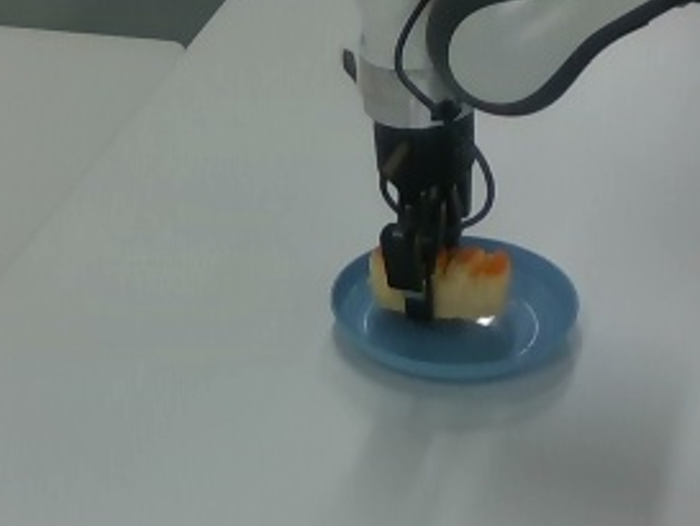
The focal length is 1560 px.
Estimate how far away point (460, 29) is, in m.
0.983
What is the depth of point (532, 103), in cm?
100.5
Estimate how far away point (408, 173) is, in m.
1.166
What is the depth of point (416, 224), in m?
1.188
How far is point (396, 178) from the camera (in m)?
1.176
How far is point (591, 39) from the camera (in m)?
0.964
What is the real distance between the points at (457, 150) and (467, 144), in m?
0.013
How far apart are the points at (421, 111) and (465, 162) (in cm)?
6.7
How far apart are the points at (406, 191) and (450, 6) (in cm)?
20.8
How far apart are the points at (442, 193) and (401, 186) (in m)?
0.052
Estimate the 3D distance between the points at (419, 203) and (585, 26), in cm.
24.3
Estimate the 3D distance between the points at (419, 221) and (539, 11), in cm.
25.1
